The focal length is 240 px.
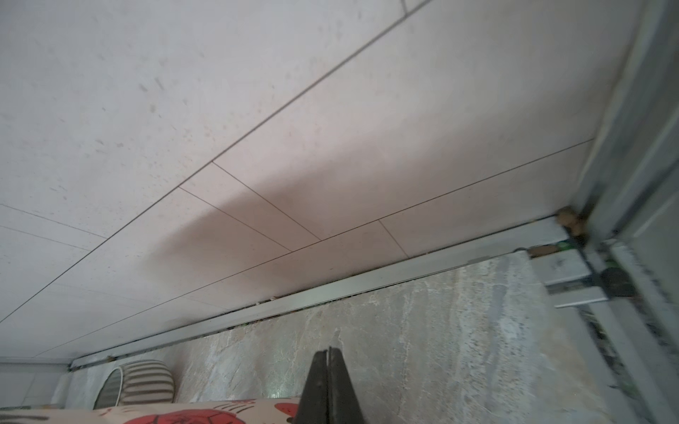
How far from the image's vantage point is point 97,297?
0.322 meters

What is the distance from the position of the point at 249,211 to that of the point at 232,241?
0.053 meters

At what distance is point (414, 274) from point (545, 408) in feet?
0.417

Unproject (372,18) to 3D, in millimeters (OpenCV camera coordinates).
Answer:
(17, -73, 89)

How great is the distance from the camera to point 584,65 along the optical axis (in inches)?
4.14

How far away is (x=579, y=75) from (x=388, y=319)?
8.16 inches

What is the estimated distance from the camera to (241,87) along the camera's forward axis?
0.106m

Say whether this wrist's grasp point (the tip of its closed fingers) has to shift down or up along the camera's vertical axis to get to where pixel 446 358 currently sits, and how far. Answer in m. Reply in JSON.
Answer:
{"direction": "down", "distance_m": 0.052}

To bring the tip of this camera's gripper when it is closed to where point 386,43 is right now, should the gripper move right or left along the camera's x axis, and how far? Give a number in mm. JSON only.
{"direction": "right", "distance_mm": 24}

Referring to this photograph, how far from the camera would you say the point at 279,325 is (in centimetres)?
31.4

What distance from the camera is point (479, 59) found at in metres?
0.102

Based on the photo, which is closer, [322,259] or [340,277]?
[322,259]

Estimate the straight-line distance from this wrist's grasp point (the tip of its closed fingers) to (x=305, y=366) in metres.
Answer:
0.203

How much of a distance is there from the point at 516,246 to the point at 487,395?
117mm

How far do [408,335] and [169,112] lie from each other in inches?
9.33

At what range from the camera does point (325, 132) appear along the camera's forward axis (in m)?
0.129

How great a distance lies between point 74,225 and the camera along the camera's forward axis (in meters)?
0.184

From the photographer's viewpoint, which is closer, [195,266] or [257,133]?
[257,133]

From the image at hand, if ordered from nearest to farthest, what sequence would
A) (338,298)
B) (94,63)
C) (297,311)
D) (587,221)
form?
1. (94,63)
2. (587,221)
3. (338,298)
4. (297,311)

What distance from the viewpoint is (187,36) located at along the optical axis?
90mm

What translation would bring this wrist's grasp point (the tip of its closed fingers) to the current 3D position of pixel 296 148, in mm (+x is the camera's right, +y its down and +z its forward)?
(-17, -93, 43)

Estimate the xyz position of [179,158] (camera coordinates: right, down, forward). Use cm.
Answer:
(-8.5, -3.8, 13.7)

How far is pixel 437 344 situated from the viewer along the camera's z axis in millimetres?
208

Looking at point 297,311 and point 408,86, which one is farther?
point 297,311

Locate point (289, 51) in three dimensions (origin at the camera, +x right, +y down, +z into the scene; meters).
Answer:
(-0.015, -0.066, 0.095)

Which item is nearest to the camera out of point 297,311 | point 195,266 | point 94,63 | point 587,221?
point 94,63

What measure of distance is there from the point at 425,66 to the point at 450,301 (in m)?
0.183
